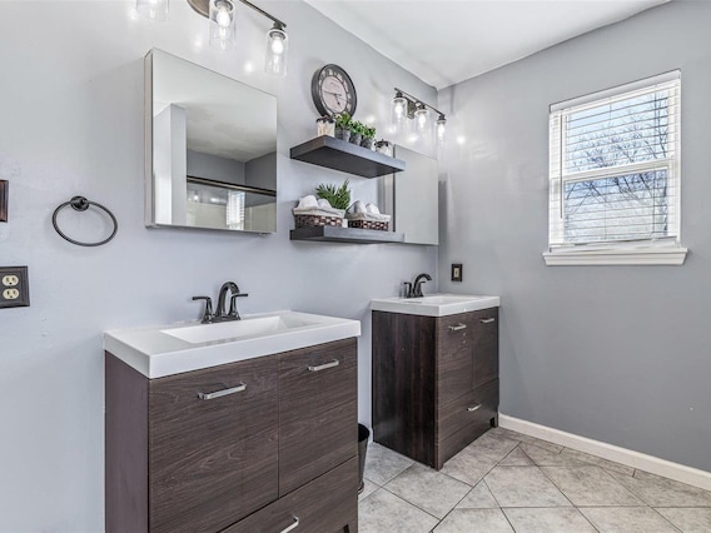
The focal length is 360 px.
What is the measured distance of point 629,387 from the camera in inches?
87.3

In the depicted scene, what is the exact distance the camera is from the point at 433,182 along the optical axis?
291 centimetres

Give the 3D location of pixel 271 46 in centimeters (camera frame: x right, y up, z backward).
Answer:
(-39, 101, -166)

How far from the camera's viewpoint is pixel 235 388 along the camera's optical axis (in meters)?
1.14

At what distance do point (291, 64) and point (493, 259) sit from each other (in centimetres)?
192

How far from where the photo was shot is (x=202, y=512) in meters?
1.08

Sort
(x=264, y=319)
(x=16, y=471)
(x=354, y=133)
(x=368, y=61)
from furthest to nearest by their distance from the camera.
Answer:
(x=368, y=61)
(x=354, y=133)
(x=264, y=319)
(x=16, y=471)

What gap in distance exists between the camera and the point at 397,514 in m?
1.71

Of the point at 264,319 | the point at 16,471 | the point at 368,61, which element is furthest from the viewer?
the point at 368,61

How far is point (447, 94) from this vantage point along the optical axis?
305cm

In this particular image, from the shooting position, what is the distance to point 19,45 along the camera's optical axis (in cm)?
117

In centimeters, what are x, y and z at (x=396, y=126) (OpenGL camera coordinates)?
(29, 102, -266)

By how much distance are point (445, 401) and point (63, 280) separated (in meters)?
1.94

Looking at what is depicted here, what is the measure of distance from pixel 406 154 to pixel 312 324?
1615mm

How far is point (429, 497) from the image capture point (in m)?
1.85

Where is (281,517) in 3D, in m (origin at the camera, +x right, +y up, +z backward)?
(-0.26, -0.88, -1.26)

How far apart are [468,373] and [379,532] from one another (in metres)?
1.10

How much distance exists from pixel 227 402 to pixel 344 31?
226 cm

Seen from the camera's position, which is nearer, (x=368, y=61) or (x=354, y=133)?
(x=354, y=133)

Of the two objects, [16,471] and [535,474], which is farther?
[535,474]

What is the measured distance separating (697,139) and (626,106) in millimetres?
439

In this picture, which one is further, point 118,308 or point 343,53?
point 343,53

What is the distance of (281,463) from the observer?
1.27 metres
